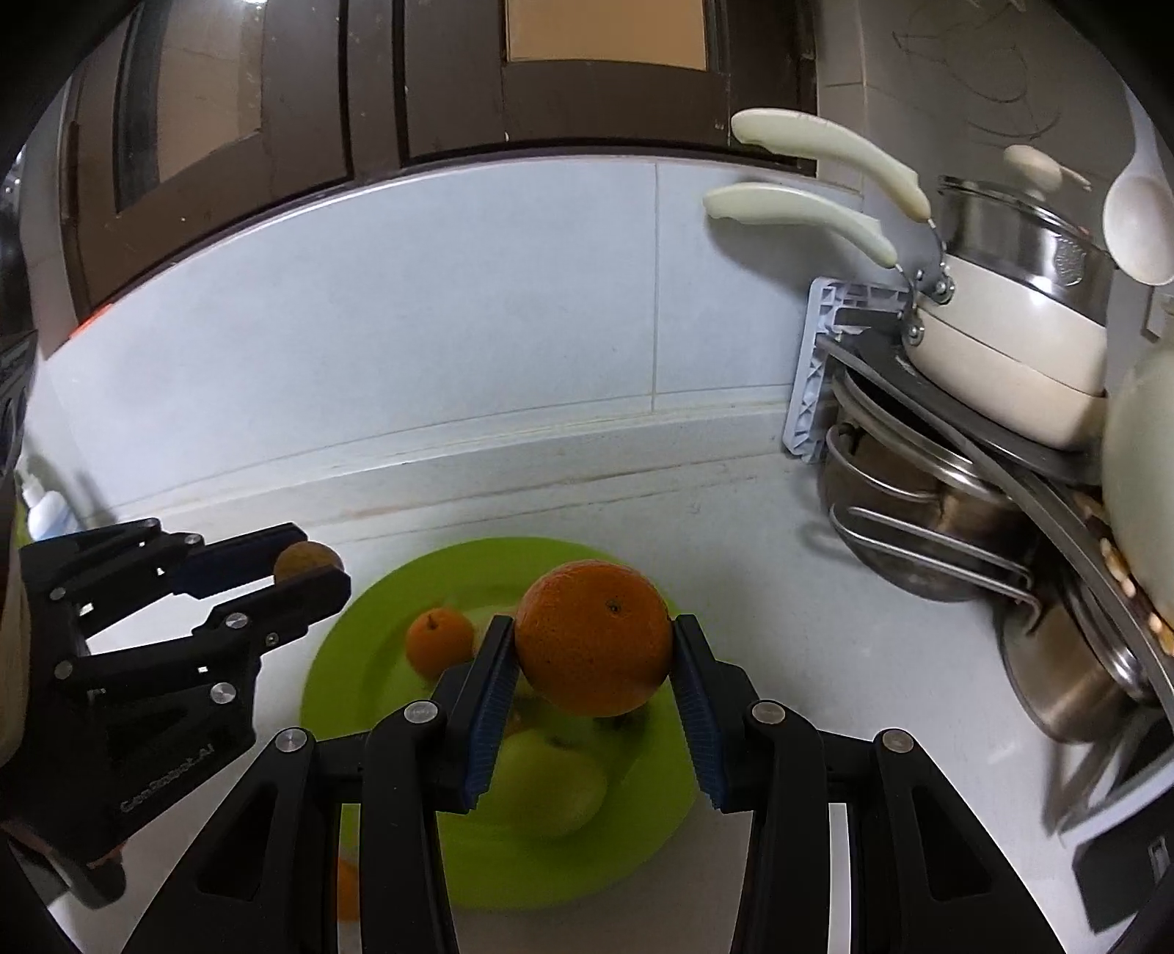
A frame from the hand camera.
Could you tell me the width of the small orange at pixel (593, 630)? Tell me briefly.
Roughly 37mm.

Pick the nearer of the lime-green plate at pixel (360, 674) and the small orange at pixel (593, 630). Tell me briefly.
The small orange is nearer the lens.

